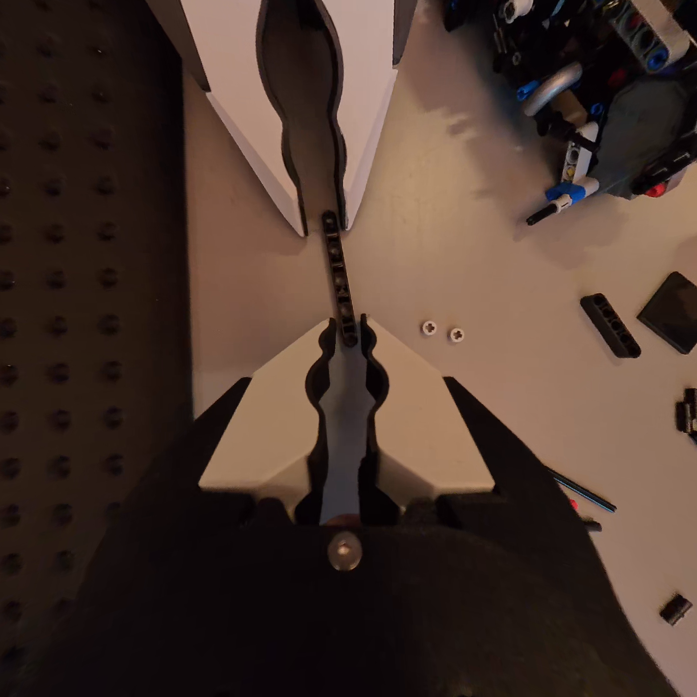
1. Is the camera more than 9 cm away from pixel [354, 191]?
Yes.
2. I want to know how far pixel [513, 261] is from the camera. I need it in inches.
I'd say 6 in.
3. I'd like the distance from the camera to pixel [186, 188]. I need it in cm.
Approximately 16 cm.
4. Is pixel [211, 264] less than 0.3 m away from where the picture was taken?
Yes.
